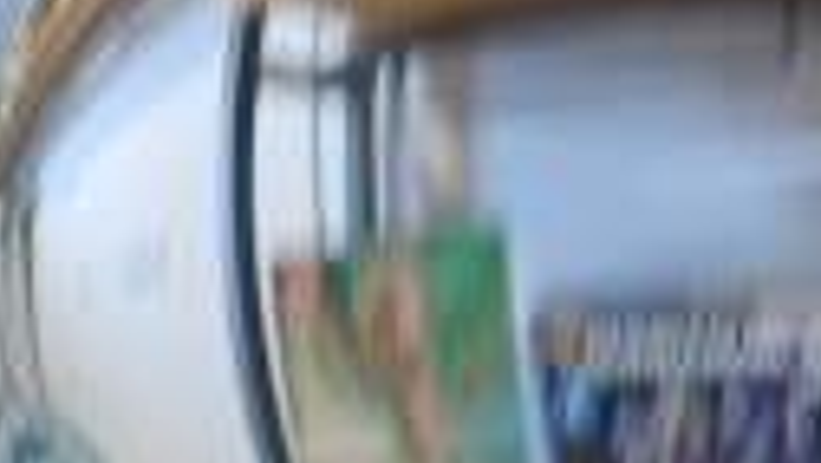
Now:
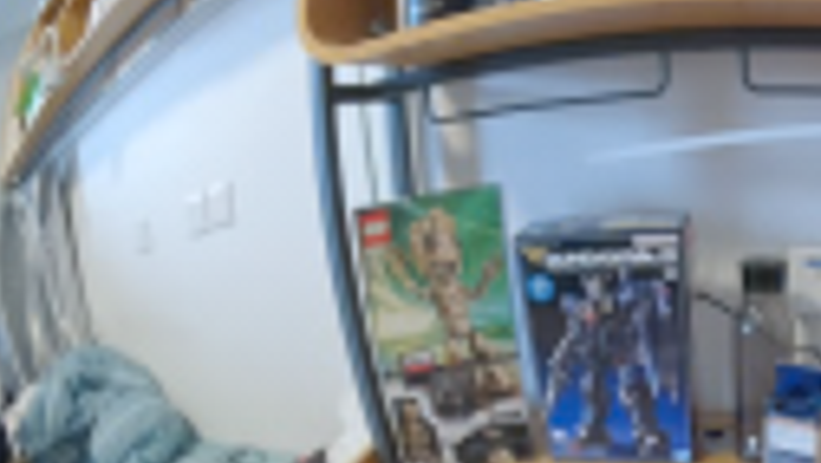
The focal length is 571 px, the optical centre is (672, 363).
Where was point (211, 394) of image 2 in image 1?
out of view
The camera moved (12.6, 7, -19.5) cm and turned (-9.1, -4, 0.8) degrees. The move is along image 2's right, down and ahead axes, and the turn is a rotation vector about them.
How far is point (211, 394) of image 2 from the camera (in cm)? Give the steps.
In image 1: out of view, so can't triangulate
Depth by eye ~ 103.5 cm
